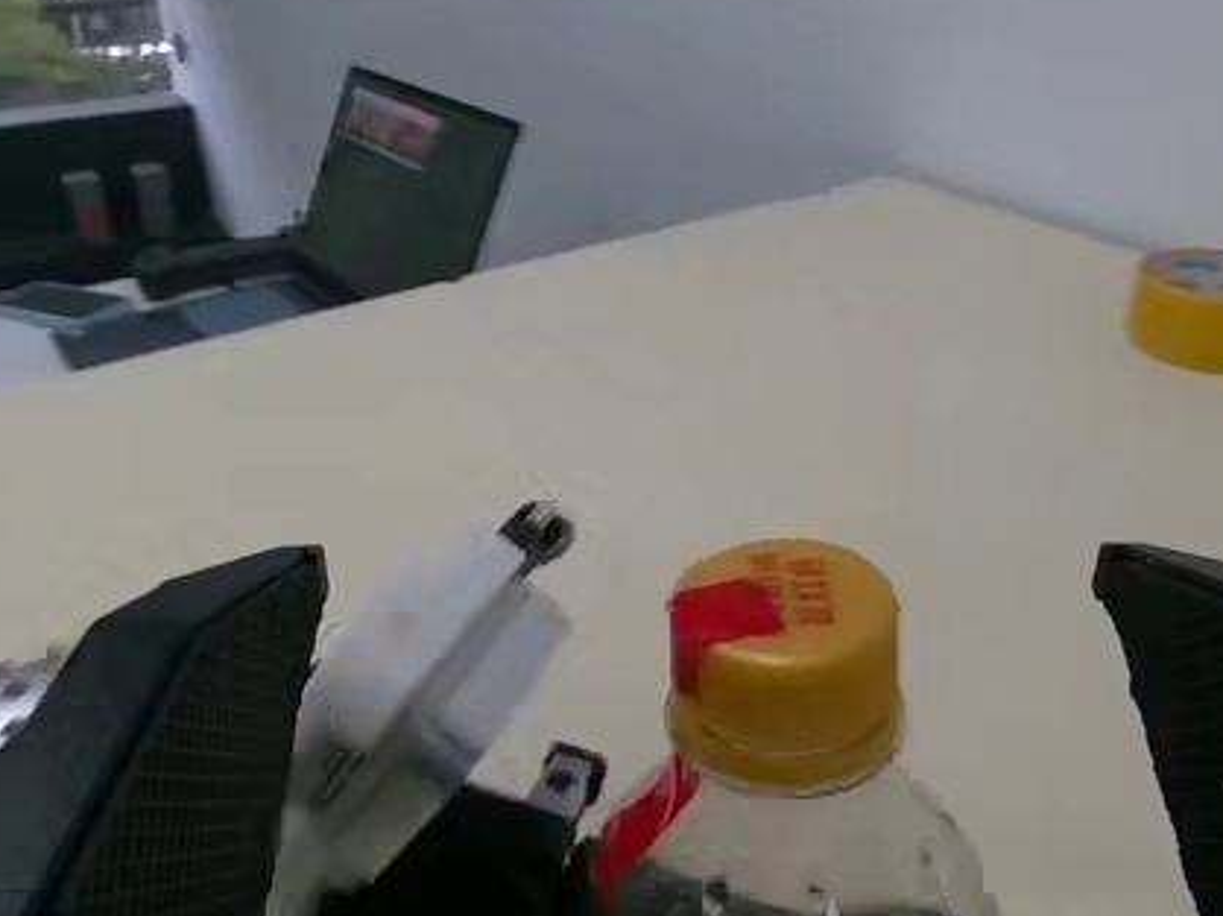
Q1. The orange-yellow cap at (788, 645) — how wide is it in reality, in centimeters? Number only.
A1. 2.7

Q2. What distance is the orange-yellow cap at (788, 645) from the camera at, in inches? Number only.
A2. 5.4

